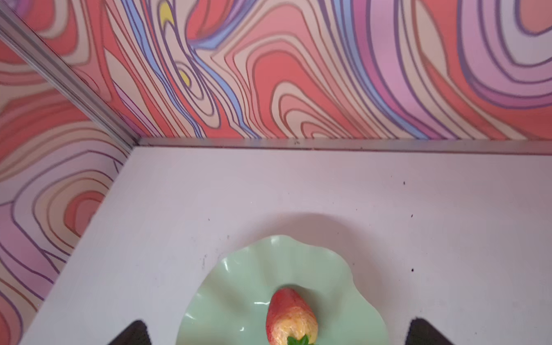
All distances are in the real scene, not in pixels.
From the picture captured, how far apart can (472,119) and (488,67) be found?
7.7cm

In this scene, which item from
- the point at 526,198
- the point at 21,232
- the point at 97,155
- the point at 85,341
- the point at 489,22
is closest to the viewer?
the point at 489,22

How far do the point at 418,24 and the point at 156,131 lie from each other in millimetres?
581

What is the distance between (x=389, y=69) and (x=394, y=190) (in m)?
0.15

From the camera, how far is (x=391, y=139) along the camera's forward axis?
1.472ft

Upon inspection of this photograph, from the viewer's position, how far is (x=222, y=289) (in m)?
0.35

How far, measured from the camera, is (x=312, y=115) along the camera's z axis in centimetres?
47.5

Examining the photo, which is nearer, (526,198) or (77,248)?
(526,198)

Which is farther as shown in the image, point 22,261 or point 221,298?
point 22,261

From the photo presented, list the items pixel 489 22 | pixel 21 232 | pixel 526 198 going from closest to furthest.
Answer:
pixel 489 22 → pixel 526 198 → pixel 21 232

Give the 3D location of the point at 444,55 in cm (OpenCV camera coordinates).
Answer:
(20.4, -13.3, 33.5)

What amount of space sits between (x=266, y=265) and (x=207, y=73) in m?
0.32

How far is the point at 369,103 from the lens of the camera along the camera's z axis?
0.42 metres

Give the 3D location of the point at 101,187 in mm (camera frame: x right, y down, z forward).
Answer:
(-419, 35, 666)

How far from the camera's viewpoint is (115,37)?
1.566ft

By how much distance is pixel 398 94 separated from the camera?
39.5 centimetres

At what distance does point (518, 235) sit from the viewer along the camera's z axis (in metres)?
0.31

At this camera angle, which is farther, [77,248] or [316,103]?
[77,248]

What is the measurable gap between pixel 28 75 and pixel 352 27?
598mm

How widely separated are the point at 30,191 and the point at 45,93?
18.6cm

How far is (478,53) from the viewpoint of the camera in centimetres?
32.3

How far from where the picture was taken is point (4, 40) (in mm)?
493

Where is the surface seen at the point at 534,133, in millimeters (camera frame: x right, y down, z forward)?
(346, -49, 370)
